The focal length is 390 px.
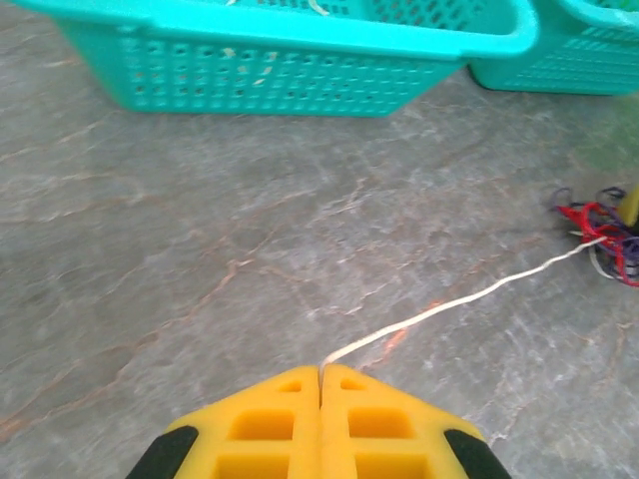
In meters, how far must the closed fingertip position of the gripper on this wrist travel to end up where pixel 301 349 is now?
0.129

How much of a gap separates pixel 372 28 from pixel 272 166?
10.8 centimetres

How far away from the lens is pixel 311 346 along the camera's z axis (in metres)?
0.221

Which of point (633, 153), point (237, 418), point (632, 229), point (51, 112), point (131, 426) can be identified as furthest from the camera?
point (633, 153)

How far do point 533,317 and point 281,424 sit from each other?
257 mm

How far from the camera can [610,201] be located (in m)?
0.342

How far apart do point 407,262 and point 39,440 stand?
21.6 centimetres

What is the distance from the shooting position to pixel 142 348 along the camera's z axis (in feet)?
0.645

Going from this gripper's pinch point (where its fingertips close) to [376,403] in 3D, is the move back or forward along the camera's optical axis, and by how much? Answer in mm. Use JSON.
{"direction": "back", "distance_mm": 21}

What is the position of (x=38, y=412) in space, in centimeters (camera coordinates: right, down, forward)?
(-12.5, 7.8, 17.6)

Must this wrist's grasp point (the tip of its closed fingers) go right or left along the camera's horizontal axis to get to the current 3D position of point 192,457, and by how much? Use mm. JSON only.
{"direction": "left", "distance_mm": 19}

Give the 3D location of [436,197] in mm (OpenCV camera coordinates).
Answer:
(89, -32, 286)

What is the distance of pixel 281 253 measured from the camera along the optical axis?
0.236 metres

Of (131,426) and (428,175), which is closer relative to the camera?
(131,426)

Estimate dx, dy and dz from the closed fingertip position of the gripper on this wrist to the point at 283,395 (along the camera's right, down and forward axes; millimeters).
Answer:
(-7, -5, -18)

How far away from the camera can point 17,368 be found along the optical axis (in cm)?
17.9

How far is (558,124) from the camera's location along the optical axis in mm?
359

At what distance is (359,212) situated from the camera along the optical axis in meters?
0.263

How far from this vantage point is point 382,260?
25.4cm

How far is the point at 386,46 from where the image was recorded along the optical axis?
17.4 cm

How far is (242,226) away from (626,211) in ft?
0.902

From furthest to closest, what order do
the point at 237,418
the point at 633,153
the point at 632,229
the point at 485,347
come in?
1. the point at 633,153
2. the point at 632,229
3. the point at 485,347
4. the point at 237,418

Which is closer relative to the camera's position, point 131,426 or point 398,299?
point 131,426

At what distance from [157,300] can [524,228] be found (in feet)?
0.871

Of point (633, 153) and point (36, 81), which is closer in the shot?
point (36, 81)

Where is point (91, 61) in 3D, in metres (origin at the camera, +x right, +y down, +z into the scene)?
(-0.108, -0.086, 0.187)

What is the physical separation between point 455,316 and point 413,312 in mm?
31
